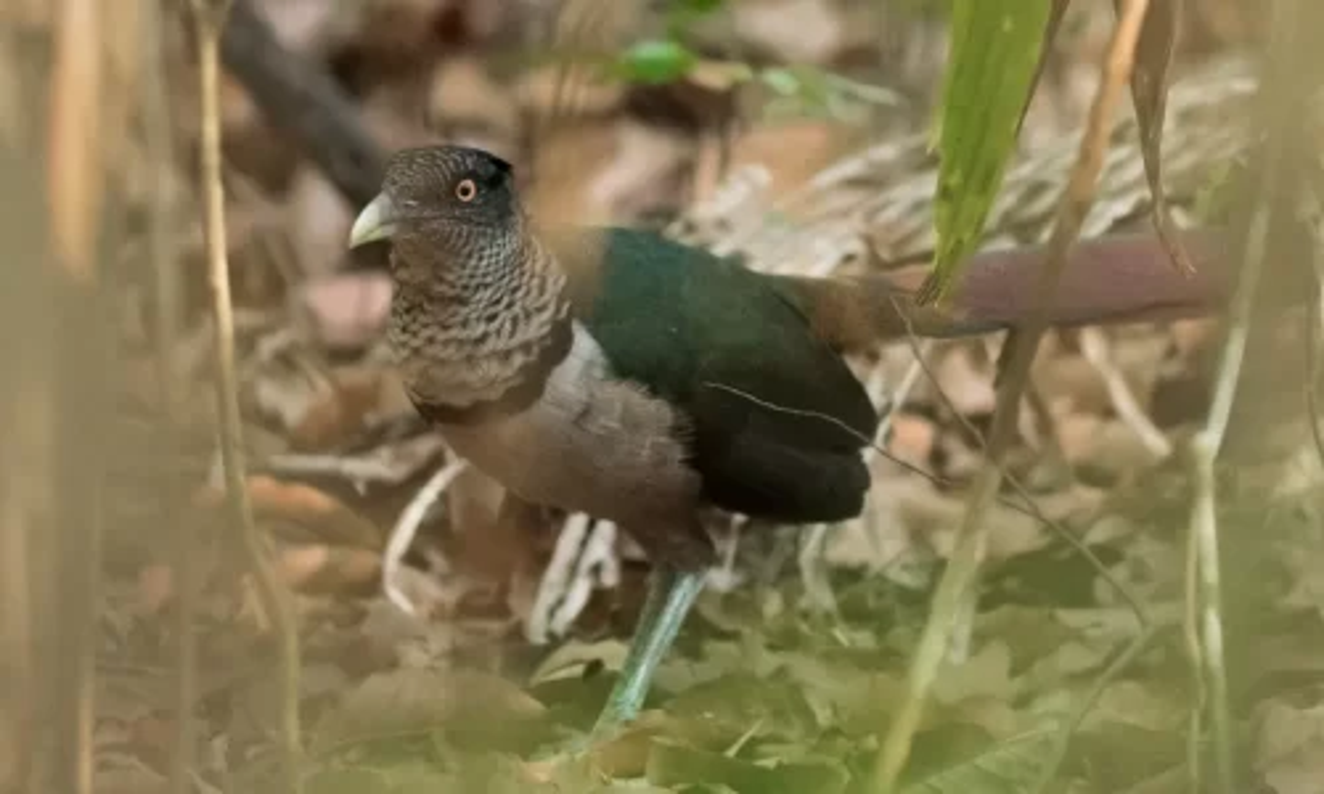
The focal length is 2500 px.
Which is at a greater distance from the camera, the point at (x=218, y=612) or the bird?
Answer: bird
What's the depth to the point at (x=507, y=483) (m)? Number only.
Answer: 1.061
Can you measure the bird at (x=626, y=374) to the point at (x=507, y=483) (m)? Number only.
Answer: 0.069
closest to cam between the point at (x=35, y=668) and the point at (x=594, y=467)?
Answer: point at (x=35, y=668)
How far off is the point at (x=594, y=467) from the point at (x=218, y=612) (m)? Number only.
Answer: 0.322
